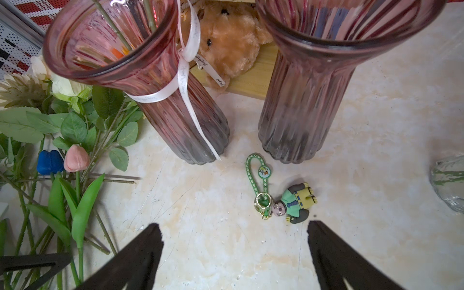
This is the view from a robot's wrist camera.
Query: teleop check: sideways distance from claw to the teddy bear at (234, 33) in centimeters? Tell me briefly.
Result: From here, 0.1 centimeters to the left.
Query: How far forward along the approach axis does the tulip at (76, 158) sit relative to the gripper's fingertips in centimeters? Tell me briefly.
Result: About 18.2 centimeters.
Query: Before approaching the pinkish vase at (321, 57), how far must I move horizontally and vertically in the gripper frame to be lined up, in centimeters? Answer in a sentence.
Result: It's 4.7 centimeters to the right and 8.7 centimeters up.
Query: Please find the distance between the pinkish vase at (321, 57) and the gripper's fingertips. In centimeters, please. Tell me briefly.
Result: 10.5 centimeters away.
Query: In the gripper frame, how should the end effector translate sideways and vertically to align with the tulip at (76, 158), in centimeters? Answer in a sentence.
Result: In the gripper's own frame, pointing the fingers straight at the tulip at (76, 158) calls for a shift of 28.3 centimeters to the left and 6.5 centimeters down.
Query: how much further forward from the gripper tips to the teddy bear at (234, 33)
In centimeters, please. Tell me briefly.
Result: About 22.7 centimeters along the axis.
